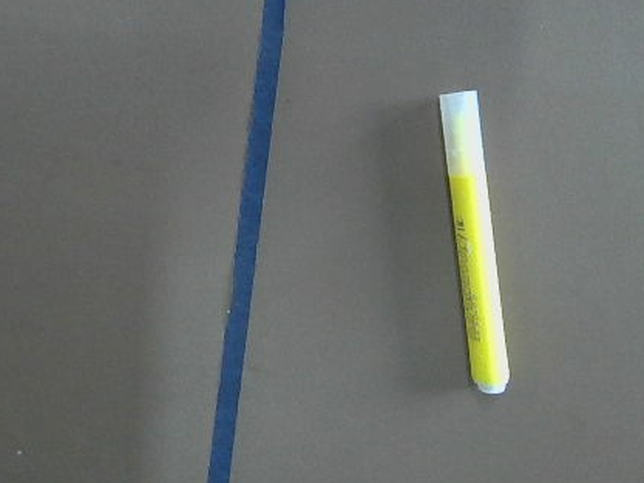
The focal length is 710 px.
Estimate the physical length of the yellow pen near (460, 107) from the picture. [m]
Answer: About 0.134 m
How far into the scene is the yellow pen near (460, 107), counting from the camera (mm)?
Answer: About 308 mm
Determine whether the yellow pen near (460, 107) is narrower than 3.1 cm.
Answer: Yes
